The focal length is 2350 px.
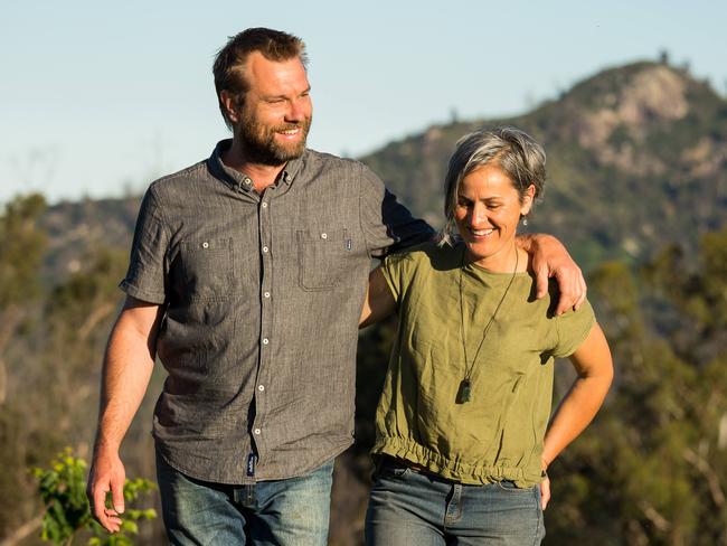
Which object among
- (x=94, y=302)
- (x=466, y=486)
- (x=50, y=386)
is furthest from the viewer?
(x=94, y=302)

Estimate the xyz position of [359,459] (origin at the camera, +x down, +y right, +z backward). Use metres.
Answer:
(5.59, -0.12, -70.60)

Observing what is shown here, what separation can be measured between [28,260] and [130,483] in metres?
64.0

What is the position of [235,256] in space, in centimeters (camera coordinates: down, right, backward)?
(-4, -34, -629)

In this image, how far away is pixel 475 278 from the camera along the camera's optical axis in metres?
6.22

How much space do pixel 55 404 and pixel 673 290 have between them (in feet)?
71.3

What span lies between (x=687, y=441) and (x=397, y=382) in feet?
191

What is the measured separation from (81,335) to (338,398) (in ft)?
208

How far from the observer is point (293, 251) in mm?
6361

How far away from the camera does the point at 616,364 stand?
2773 inches

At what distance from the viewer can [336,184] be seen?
6619 mm

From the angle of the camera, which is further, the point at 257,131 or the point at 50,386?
the point at 50,386

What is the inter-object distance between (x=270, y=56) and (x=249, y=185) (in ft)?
1.16

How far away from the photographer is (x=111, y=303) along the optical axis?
70954 millimetres

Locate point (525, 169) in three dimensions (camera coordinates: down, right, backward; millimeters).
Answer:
(-270, 421, -6128)

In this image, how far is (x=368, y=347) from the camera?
7037 centimetres

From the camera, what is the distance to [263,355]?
6.21 meters

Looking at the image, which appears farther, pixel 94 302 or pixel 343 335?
pixel 94 302

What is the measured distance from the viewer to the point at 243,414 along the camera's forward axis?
623 cm

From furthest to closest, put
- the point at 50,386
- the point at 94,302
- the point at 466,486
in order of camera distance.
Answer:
the point at 94,302 → the point at 50,386 → the point at 466,486

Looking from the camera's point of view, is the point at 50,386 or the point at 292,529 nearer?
the point at 292,529

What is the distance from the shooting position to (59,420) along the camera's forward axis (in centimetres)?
5444

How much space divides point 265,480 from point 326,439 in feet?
0.78
